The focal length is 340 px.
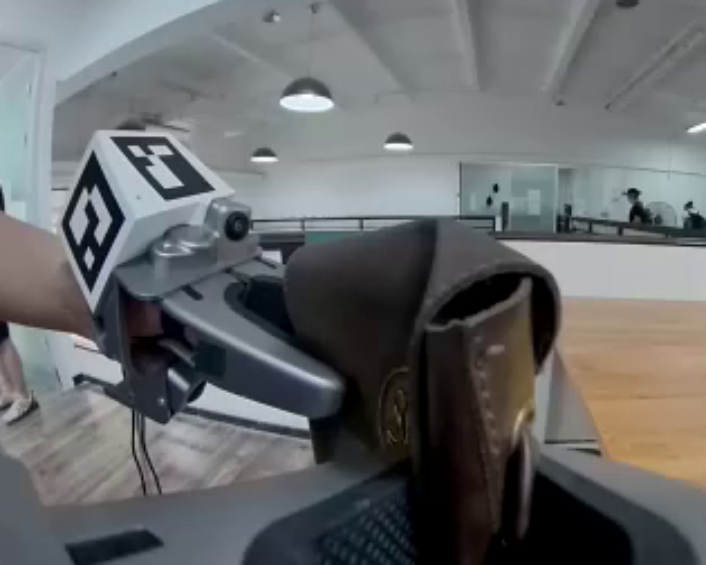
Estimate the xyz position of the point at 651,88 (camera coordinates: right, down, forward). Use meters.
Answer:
(4.765, -3.488, 3.758)

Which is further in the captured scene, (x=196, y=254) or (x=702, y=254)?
(x=702, y=254)

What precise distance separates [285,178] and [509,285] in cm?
729.6

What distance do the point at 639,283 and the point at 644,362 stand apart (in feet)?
2.21

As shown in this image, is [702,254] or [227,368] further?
[702,254]

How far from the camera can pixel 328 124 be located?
6.41 meters

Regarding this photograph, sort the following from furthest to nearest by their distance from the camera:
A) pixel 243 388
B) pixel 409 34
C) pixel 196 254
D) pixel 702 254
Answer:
pixel 409 34 > pixel 702 254 > pixel 196 254 > pixel 243 388

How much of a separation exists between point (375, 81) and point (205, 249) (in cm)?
632.7

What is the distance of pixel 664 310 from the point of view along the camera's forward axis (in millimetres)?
833

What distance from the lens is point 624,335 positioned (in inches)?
27.42

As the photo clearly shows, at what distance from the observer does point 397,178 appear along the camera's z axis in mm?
6139

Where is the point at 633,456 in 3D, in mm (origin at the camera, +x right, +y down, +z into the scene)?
(357, 250, 323)

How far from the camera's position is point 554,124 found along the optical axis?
16.044 ft

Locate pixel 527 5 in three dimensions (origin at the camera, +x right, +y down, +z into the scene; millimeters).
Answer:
(1826, -3471, 3071)

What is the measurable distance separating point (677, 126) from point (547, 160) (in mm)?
2717

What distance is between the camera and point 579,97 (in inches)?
180.48

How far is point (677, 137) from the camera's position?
393.3 centimetres

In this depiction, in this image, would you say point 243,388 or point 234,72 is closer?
point 243,388

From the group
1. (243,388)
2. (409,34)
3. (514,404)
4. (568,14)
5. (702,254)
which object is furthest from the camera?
(409,34)

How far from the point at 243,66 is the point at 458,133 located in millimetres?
3720

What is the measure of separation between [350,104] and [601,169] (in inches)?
190.33

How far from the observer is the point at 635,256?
98.2 cm

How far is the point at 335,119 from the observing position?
6335mm
